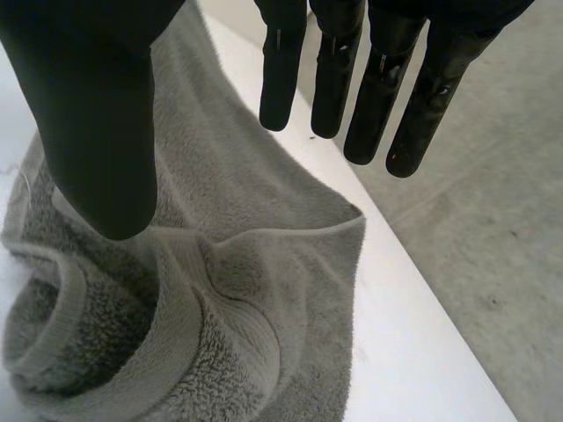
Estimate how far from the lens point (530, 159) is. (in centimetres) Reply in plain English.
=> Point (530, 159) has a depth from the camera of 56.4 centimetres.
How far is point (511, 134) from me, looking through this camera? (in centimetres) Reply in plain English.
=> From the viewpoint of this photo, point (511, 134) is 58.4 centimetres away.
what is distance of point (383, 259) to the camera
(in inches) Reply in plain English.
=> In this image, the depth of point (383, 259) is roughly 22.9 inches.
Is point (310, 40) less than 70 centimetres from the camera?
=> No
